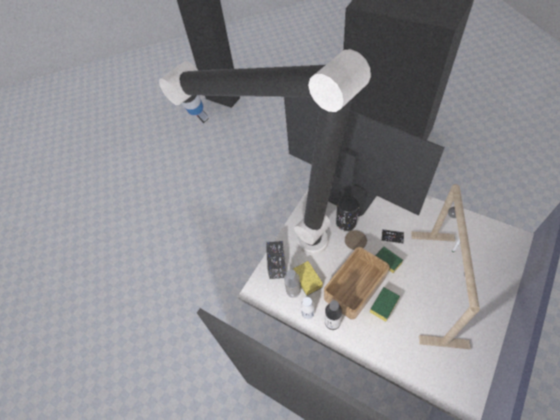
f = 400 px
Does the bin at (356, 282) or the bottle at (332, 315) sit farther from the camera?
The bin.
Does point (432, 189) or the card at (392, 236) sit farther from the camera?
Point (432, 189).
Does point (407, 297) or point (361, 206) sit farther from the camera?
Point (361, 206).
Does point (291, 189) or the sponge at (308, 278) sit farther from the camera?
Point (291, 189).
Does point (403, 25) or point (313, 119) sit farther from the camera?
Point (403, 25).
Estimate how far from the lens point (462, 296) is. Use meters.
1.45 meters.
